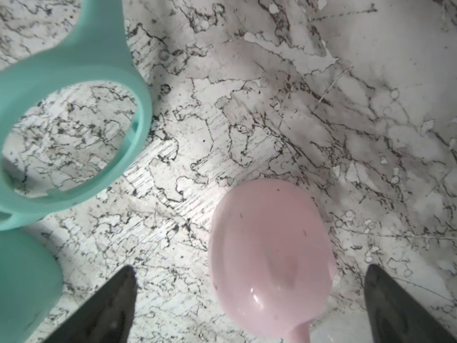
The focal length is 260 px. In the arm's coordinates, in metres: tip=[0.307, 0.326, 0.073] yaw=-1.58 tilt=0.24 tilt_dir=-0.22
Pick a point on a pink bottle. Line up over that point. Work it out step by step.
Pink bottle: pixel (272, 261)
Spot straight below the gripper: (251, 259)
Error right in the picture ≈ 0.009 m
Error up in the picture ≈ -0.001 m
Picture right, in the arm's axes = (cos(yaw), sin(yaw)) = (cos(-1.58), sin(-1.58)) = (-0.009, -1.000)
Picture up, in the arm's axes = (-sin(yaw), cos(yaw)) = (1.000, -0.009)
Move = error right * picture right + error up * picture up = 0.009 * (-0.009, -1.000) + (-0.001) * (1.000, -0.009) = (-0.001, -0.009) m
Goal = tip + move = (0.307, 0.326) + (-0.001, -0.009) = (0.306, 0.317) m
Distance to move = sqrt((-0.001)^2 + (-0.009)^2) = 0.009 m
Lined up before the move (within 0.02 m)? 0.009 < 0.02, so yes
